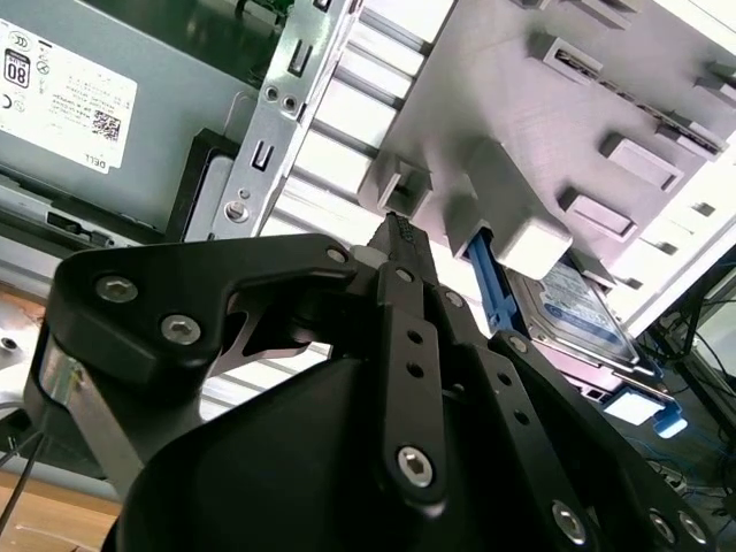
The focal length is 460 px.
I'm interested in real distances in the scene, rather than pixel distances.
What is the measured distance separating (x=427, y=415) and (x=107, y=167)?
17.6 centimetres

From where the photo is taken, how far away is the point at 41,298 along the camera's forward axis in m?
0.418

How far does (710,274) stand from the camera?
3.670ft

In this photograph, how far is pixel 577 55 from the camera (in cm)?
27.4

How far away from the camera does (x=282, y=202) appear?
36.5cm

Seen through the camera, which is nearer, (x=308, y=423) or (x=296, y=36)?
(x=308, y=423)

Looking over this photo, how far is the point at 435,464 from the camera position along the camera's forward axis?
0.215 ft

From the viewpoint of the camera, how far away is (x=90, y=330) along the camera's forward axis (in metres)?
0.069

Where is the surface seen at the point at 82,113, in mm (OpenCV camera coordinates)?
(-111, -62, 175)

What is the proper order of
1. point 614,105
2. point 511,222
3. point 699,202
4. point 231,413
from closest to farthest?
point 231,413
point 511,222
point 614,105
point 699,202

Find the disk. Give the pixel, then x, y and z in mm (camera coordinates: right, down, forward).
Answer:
(575, 304), at (133, 20, 289)

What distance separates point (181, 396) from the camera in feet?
0.240

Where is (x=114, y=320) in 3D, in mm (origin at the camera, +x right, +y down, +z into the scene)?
(-39, 7, 69)

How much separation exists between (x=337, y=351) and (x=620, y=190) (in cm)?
31.6

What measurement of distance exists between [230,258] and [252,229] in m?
0.095

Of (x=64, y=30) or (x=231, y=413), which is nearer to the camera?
(x=231, y=413)

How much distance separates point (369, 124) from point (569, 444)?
27.7 centimetres

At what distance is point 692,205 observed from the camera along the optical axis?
355 millimetres
